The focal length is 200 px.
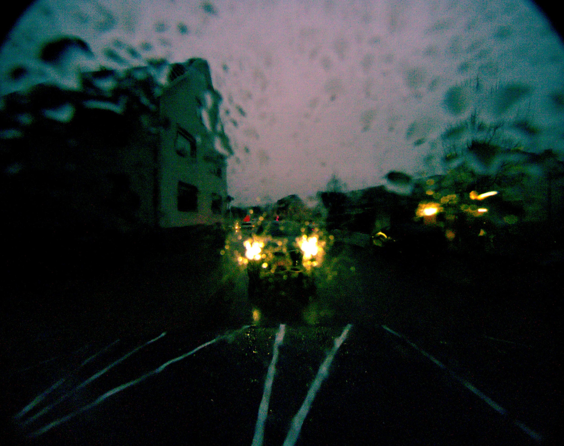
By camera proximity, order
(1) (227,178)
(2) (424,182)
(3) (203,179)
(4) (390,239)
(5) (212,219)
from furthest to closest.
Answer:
1. (2) (424,182)
2. (1) (227,178)
3. (5) (212,219)
4. (3) (203,179)
5. (4) (390,239)

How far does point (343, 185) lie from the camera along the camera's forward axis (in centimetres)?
2022

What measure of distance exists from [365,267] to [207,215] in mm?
9803

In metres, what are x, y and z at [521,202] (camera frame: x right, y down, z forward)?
(23.38, -2.25, 19.44)

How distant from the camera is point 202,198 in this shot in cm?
1204

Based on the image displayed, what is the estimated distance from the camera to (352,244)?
1463 cm

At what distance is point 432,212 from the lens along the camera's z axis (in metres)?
13.8

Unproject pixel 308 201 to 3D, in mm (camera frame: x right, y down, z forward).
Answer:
(9472, -8740, 75024)

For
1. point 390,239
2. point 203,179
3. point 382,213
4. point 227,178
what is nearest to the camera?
point 390,239

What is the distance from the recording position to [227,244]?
50.3 feet

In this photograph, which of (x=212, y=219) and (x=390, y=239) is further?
(x=212, y=219)

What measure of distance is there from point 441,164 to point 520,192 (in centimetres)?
2081

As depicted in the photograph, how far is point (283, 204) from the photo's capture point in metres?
74.4

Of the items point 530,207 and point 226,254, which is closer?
point 226,254

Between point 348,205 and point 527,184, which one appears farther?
point 348,205

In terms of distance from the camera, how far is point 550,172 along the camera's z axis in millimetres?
17850

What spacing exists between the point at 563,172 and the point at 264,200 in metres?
42.1

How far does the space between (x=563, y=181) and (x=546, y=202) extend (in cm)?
392

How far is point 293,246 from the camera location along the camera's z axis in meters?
5.04

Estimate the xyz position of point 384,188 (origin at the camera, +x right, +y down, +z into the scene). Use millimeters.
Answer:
(24221, -8915, 47490)

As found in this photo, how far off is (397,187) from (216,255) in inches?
2706

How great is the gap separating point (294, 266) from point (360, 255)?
21.8 ft

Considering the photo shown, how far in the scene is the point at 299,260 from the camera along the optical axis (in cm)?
494
